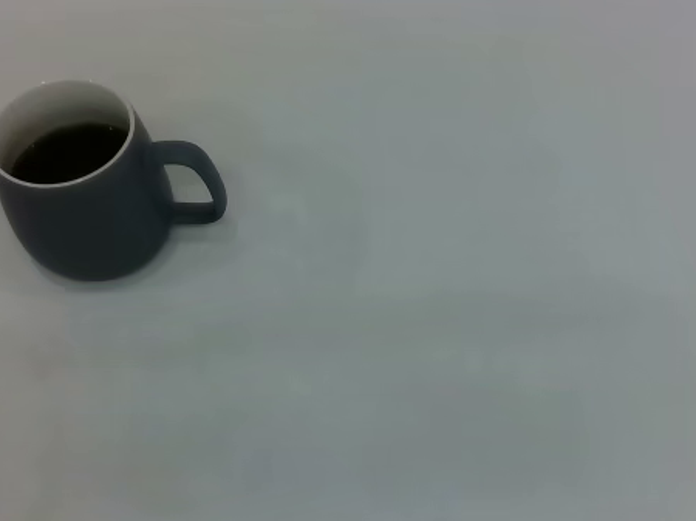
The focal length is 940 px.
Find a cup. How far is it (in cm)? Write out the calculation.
Pixel: (76, 190)
Edge pixels: (42, 85), (152, 259)
Size in the image = sqrt((152 - 42)**2 + (259 - 85)**2) = 206 px
Physical size ~ 11.9 cm
Distance from the camera = focal length * physical size / size in the image = 940 * 11.9 / 206 = 54.3 cm
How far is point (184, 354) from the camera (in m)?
0.55
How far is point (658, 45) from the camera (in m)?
0.67
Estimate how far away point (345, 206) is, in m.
0.60
